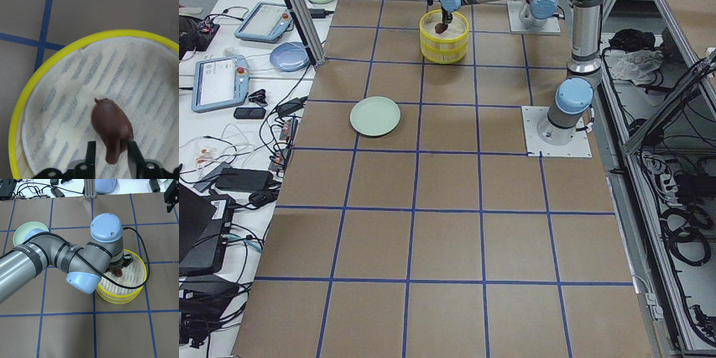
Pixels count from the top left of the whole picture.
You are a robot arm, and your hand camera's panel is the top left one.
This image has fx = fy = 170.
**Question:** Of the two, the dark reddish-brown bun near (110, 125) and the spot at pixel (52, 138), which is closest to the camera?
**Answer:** the dark reddish-brown bun near (110, 125)

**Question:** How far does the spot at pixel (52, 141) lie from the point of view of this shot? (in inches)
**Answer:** 7.8 inches

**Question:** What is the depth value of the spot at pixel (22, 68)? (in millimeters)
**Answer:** 268 millimeters

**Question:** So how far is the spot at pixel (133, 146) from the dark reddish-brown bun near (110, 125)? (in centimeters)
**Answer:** 3.1 centimeters

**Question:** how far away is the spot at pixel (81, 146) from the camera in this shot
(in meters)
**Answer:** 0.203 meters

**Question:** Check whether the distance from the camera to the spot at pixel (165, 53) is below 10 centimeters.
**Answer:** no

